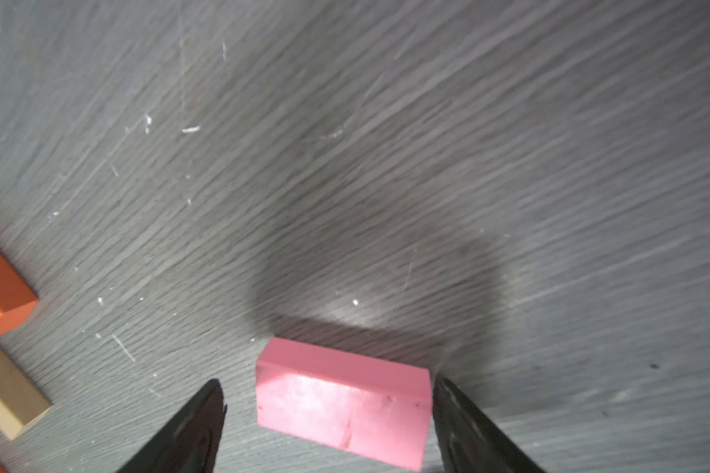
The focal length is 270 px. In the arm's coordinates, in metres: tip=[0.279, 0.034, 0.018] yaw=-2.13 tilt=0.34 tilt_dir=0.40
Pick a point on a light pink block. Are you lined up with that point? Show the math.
Light pink block: pixel (351, 401)
Going straight down, the gripper lands at: (335, 391)
Gap right in the image ≈ 0.007 m
Gap up in the image ≈ 0.003 m
Image right, in the arm's axes = (cos(yaw), sin(yaw)) = (cos(-2.13), sin(-2.13)) = (-0.531, -0.848)
Image up, in the arm's axes = (-sin(yaw), cos(yaw)) = (0.848, -0.531)
Move = gap right × image right + gap up × image up = 0.007 × (-0.531, -0.848) + 0.003 × (0.848, -0.531) = (-0.001, -0.008) m
Goal = tip + move = (0.279, 0.034) + (-0.001, -0.008) = (0.278, 0.026) m
Distance to move = √((-0.001)² + (-0.008)²) = 0.008 m
Lined up (within 0.02 m)? 0.008 < 0.02, so yes
